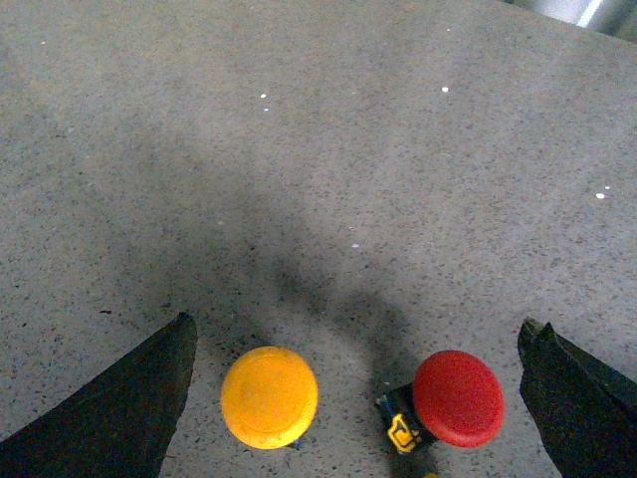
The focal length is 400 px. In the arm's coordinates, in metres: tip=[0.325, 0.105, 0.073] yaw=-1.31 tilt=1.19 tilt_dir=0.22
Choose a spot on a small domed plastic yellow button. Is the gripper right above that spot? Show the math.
Small domed plastic yellow button: pixel (270, 397)
Spot straight below the gripper: (319, 401)
Error right in the picture ≈ -0.019 m
Error up in the picture ≈ -0.001 m
Picture right, in the arm's axes = (cos(yaw), sin(yaw)) = (cos(-1.31), sin(-1.31)) = (0.258, -0.966)
Picture up, in the arm's axes = (-sin(yaw), cos(yaw)) = (0.966, 0.258)
Move = error right × picture right + error up × picture up = -0.019 × (0.258, -0.966) + (-0.001) × (0.966, 0.258) = (-0.006, 0.018) m
Goal = tip + move = (0.325, 0.105) + (-0.006, 0.018) = (0.319, 0.123) m
Distance to move = √((-0.006)² + 0.018²) = 0.019 m
Lined up (within 0.02 m)? 0.019 < 0.02, so yes
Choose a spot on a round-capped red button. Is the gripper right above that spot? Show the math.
Round-capped red button: pixel (458, 397)
Spot straight below the gripper: (319, 401)
Error right in the picture ≈ 0.056 m
Error up in the picture ≈ 0.003 m
Picture right, in the arm's axes = (cos(yaw), sin(yaw)) = (cos(-1.31), sin(-1.31)) = (0.258, -0.966)
Picture up, in the arm's axes = (-sin(yaw), cos(yaw)) = (0.966, 0.258)
Move = error right × picture right + error up × picture up = 0.056 × (0.258, -0.966) + 0.003 × (0.966, 0.258) = (0.017, -0.053) m
Goal = tip + move = (0.325, 0.105) + (0.017, -0.053) = (0.342, 0.052) m
Distance to move = √(0.017² + (-0.053)²) = 0.056 m
Lined up (within 0.02 m)? 0.056 ≥ 0.02, so no
